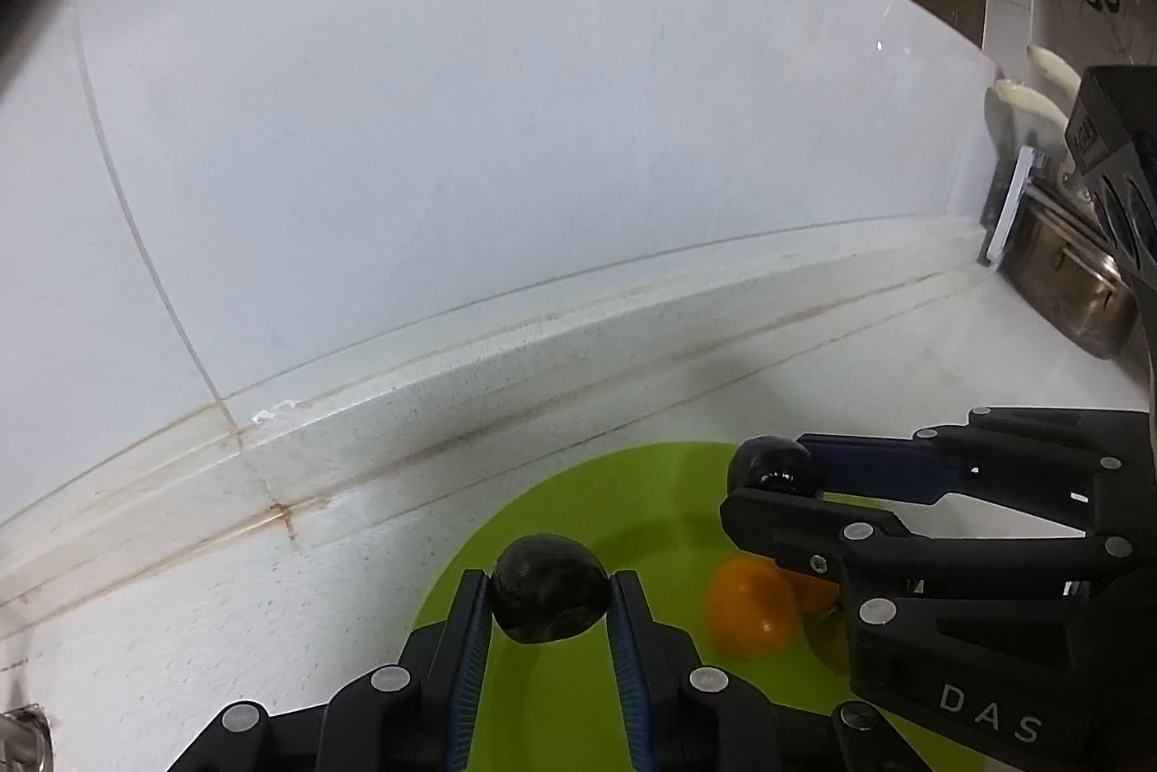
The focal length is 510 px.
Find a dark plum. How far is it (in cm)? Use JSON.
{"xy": [547, 582], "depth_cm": 10.5}
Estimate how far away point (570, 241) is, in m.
0.211
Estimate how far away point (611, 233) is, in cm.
21.7
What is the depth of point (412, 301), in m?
0.197
